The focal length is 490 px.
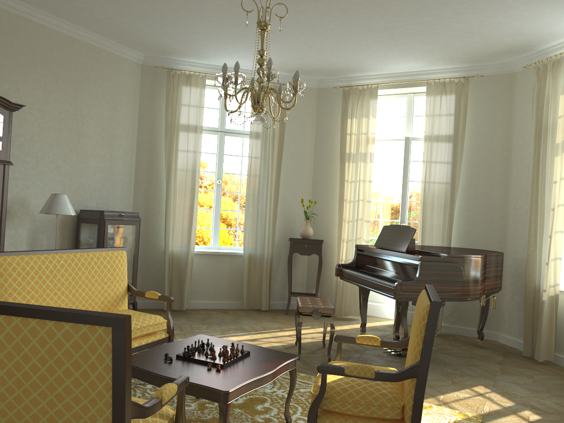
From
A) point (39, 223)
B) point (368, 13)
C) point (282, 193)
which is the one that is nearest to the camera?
point (368, 13)

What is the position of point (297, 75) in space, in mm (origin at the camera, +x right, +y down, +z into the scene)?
(107, -962, 3461)

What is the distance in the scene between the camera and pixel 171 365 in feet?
9.99

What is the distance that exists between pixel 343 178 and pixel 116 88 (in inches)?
136

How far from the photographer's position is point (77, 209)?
6.17 meters

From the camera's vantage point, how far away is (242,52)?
651 cm

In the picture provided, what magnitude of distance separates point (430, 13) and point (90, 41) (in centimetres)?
413

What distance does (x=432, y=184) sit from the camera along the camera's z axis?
21.8 feet

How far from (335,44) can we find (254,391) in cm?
416

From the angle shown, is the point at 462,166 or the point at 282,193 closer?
the point at 462,166

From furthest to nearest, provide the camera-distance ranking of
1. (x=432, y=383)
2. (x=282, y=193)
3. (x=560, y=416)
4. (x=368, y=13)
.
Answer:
(x=282, y=193)
(x=368, y=13)
(x=432, y=383)
(x=560, y=416)

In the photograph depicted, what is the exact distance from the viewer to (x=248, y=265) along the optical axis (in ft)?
24.2

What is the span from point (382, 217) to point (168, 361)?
497 centimetres

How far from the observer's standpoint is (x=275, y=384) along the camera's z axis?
4.21m

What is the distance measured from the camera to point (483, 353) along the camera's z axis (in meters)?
5.66

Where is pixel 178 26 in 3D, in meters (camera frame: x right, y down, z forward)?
(-1.22, -2.17, 5.72)

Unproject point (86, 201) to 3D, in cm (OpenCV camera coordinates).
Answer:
(-252, -13, 628)

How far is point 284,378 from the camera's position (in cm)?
439

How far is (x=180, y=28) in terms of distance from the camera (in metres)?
5.80

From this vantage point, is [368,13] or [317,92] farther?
[317,92]

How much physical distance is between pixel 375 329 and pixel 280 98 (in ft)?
13.2

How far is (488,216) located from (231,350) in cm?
453

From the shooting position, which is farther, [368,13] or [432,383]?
[368,13]
